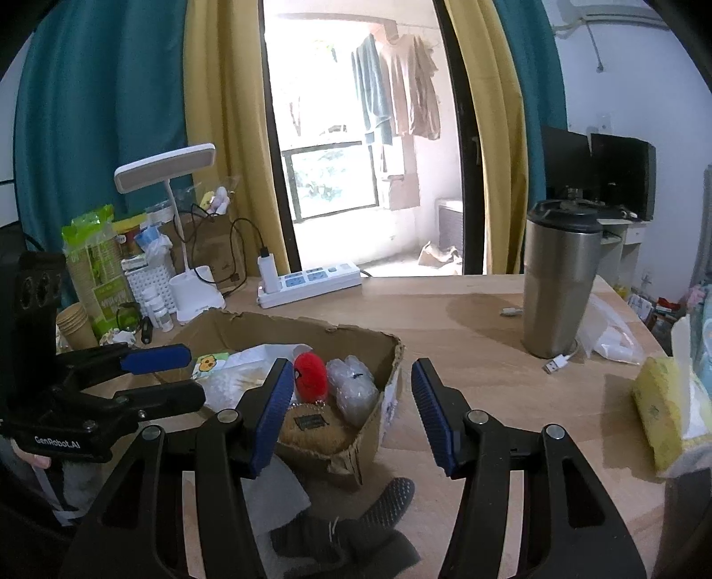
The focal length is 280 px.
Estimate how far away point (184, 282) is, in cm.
45.5
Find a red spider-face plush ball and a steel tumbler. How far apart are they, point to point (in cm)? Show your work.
Red spider-face plush ball: at (310, 377), depth ≈ 22.1 cm
Steel tumbler: at (558, 280), depth ≈ 21.2 cm
Difference in the image plane ≈ 25.0 cm
Depth difference = 22.1 - 21.2 = 0.9 cm
Distance = sqrt(difference in the image plane^2 + depth difference^2) = sqrt(25.0^2 + 0.9^2) = 25.0 cm
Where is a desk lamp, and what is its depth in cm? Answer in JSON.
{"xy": [196, 291], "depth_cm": 47.2}
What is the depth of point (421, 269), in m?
2.370
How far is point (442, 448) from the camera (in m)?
0.073
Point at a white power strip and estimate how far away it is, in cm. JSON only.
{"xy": [311, 283], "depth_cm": 47.9}
